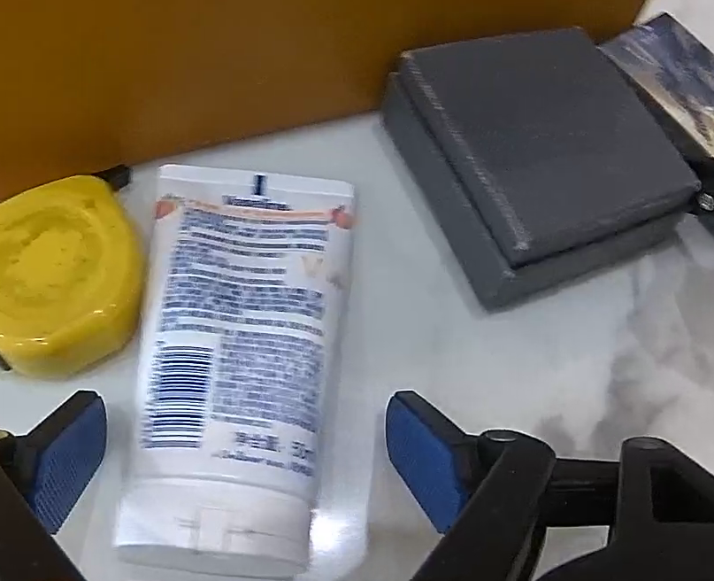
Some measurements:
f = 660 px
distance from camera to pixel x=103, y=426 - 5.3 inches
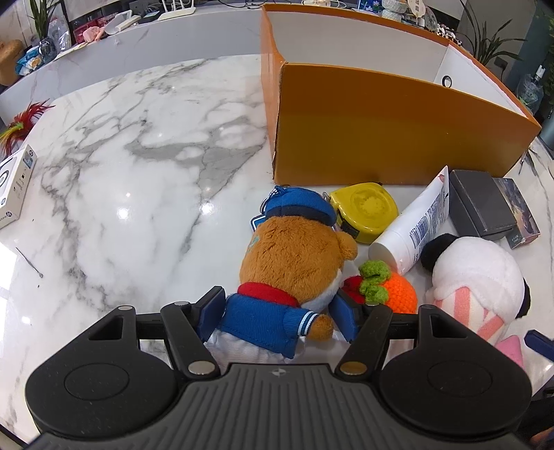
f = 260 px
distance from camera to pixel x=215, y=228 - 8.0 inches
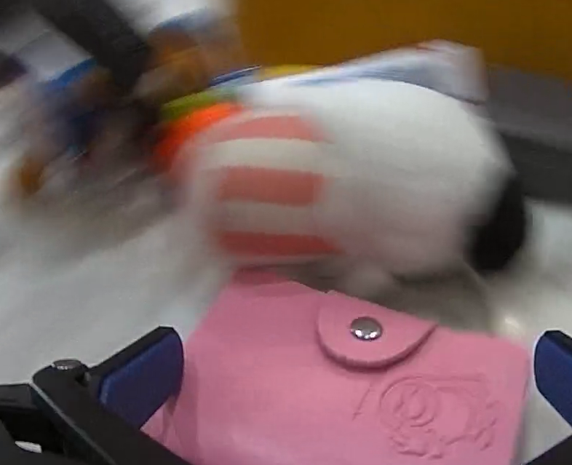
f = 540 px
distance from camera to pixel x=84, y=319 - 8.2 inches
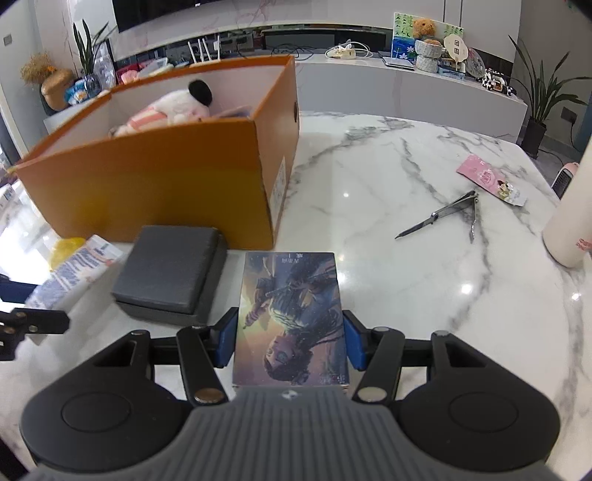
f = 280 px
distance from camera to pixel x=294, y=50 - 49.2 inches
